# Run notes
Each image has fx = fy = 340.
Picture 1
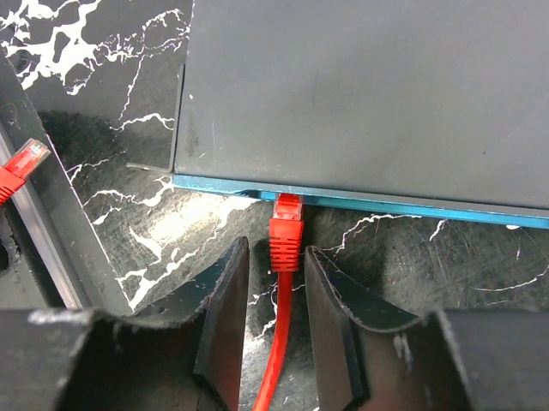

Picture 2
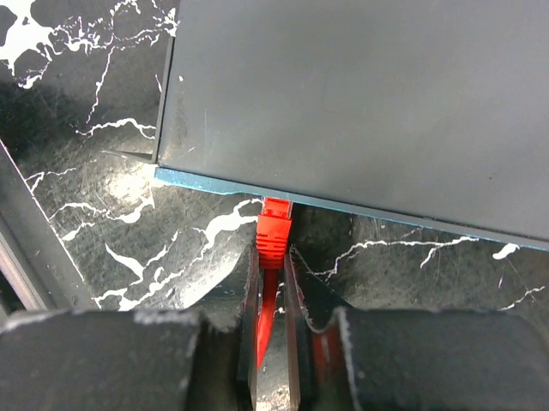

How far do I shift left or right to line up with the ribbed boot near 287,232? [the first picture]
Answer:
right 0.5 cm
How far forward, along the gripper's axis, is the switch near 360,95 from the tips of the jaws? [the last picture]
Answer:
0.6 cm
